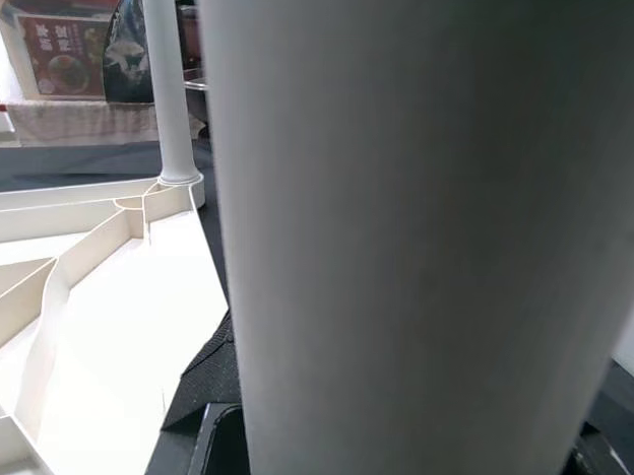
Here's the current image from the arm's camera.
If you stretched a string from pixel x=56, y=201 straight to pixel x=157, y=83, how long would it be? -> 17.3 cm
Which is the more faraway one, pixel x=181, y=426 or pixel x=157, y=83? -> Pixel x=157, y=83 is further.
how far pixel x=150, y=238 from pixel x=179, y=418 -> Looks like 38.9 cm.
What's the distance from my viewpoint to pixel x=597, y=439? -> It's 6.6 cm away.
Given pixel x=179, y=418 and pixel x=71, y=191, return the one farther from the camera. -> Pixel x=71, y=191 is farther.
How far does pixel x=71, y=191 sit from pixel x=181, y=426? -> Around 47.5 cm, point to point.
